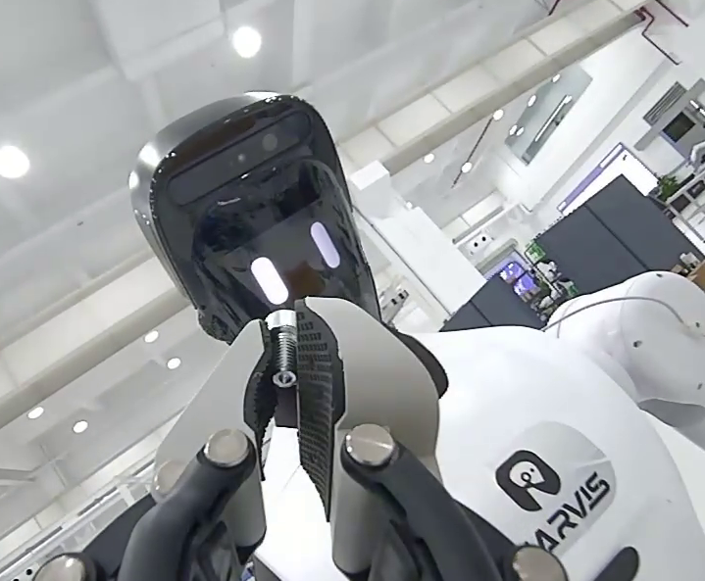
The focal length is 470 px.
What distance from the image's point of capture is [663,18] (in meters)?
6.385

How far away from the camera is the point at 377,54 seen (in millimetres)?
4864

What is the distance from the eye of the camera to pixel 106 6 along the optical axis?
2.883 m

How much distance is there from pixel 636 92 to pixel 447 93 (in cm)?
274.5

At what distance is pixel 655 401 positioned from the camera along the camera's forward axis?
0.417 meters

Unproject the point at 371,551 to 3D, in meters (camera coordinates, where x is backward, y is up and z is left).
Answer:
(-0.086, -0.050, -0.003)

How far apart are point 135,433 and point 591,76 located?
7.785 metres

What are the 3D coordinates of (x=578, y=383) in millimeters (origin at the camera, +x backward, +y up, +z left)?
(-324, -65, -151)

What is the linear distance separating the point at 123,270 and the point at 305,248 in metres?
4.660

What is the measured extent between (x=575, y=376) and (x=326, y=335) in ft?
0.896

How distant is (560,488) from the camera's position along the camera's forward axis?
0.259 meters

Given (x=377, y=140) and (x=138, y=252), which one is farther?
(x=377, y=140)

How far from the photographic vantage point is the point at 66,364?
4.028 meters

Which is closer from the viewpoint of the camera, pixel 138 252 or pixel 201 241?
pixel 201 241

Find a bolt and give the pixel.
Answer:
(282, 358)

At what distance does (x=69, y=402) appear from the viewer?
477.0 cm

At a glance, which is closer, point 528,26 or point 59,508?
point 59,508

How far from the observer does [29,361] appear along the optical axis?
12.928ft
